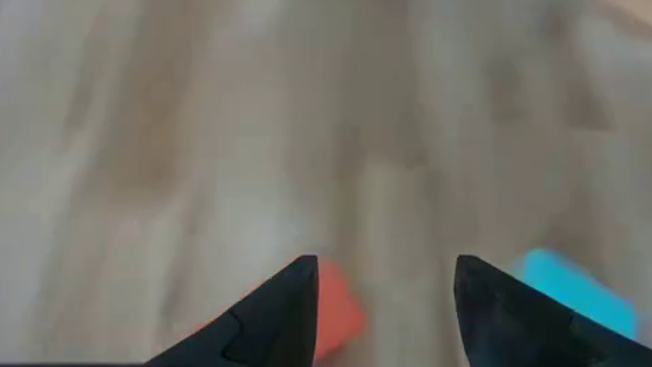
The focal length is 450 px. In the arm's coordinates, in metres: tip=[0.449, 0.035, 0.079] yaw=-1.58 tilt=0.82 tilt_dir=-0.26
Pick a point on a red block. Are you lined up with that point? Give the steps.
Red block: pixel (338, 314)
Going straight down, the gripper lands at: (321, 332)
Error right in the picture ≈ 0.007 m
Error up in the picture ≈ 0.008 m
Picture right, in the arm's axes = (cos(yaw), sin(yaw)) = (cos(-1.58), sin(-1.58)) = (-0.009, -1.000)
Picture up, in the arm's axes = (-sin(yaw), cos(yaw)) = (1.000, -0.009)
Move = error right * picture right + error up * picture up = 0.007 * (-0.009, -1.000) + 0.008 * (1.000, -0.009) = (0.008, -0.007) m
Goal = tip + move = (0.449, 0.035) + (0.008, -0.007) = (0.457, 0.028) m
Distance to move = sqrt(0.008^2 + (-0.007)^2) = 0.011 m
Lined up (within 0.02 m)? 0.011 < 0.02, so yes
